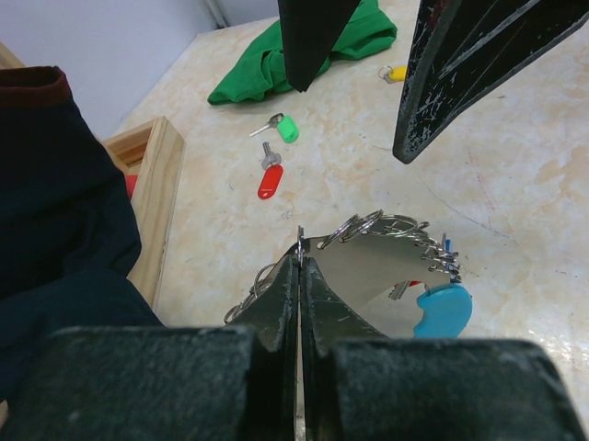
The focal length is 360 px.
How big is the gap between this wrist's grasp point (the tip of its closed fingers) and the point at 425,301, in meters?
0.07

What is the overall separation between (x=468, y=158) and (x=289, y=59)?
21.5 centimetres

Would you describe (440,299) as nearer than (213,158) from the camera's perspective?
Yes

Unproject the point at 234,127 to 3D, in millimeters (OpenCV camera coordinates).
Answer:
(-92, -133, 509)

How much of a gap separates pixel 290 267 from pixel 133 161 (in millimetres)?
483

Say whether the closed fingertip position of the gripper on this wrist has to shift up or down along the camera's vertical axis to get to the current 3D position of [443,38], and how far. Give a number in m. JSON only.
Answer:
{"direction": "up", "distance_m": 0.073}

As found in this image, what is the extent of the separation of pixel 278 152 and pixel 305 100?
0.312 feet

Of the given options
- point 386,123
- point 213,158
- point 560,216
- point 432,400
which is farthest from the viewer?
point 213,158

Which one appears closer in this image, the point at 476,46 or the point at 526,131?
the point at 476,46

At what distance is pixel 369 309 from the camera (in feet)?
0.92

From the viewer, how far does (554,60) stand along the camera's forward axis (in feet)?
1.18

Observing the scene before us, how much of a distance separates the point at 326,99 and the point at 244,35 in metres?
0.34

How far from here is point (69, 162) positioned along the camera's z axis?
317 mm

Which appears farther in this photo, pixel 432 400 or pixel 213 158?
pixel 213 158

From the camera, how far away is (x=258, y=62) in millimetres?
471

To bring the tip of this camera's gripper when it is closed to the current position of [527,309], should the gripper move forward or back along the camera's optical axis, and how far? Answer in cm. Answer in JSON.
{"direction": "forward", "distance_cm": 9.0}

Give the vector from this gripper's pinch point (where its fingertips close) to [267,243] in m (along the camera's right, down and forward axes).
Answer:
(-0.033, 0.003, 0.209)

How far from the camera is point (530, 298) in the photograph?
24.3 centimetres

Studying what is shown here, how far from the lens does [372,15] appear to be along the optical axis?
0.46 m

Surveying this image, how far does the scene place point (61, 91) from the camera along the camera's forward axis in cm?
26.8

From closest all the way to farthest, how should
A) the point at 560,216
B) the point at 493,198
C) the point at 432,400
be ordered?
the point at 432,400 < the point at 560,216 < the point at 493,198

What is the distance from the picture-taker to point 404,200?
0.33m

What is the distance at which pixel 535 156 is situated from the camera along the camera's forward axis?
305mm

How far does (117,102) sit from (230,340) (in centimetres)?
74.4

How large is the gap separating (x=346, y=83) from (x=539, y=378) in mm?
483

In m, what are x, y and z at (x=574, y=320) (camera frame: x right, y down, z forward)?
(0.175, 0.063, 0.226)

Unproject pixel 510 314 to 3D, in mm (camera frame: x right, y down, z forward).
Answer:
(143, 63, 241)
